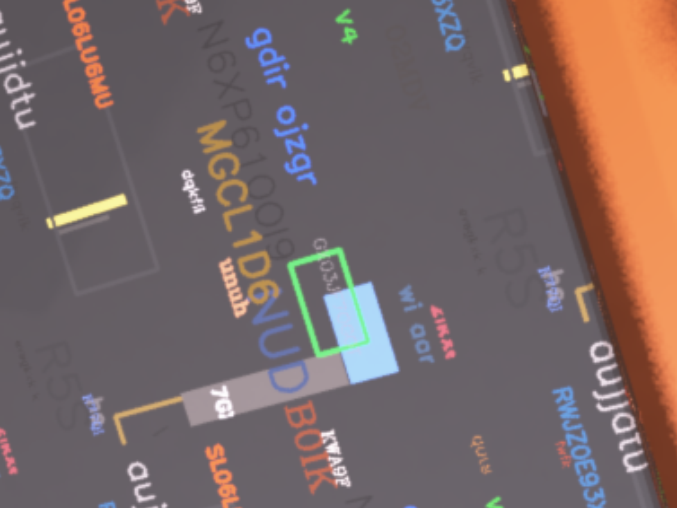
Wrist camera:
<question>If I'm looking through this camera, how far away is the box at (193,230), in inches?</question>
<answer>About 5.7 in.</answer>
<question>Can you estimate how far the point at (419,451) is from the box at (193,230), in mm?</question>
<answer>About 43 mm.</answer>
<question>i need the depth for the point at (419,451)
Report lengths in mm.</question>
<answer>About 141 mm.</answer>
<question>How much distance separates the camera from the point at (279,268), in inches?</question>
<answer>About 5.6 in.</answer>
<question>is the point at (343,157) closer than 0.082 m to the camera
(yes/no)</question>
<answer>No.</answer>
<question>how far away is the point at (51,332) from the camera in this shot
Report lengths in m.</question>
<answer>About 0.151 m.</answer>
